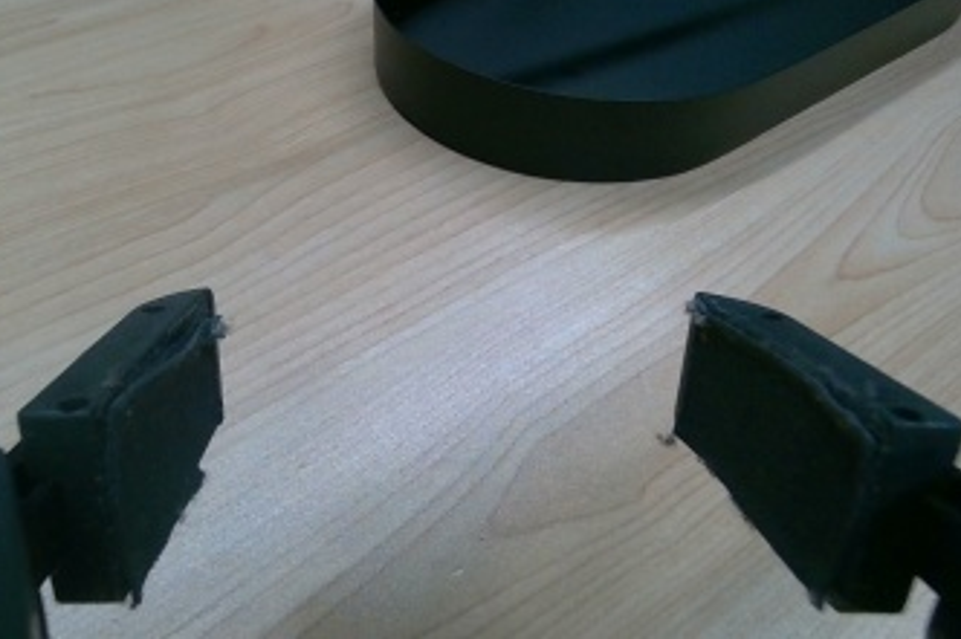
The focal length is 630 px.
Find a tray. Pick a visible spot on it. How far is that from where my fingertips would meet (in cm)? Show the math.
Where the fingertips would meet: at (441, 334), depth ~ 11.4 cm
Tray: at (583, 131), depth ~ 19.4 cm
Forward = object depth - fingertip depth = 19.4 - 11.4 = 8.0 cm
Right of the fingertips ~ 5.1 cm
Down from the fingertips ~ -5.7 cm
Distance = sqrt(forward**2 + right**2 + down**2) = sqrt(8.0**2 + 5.1**2 + (-5.7)**2) = 11.1 cm
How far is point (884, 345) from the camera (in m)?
0.165
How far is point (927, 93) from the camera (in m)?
0.239
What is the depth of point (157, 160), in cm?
21.7
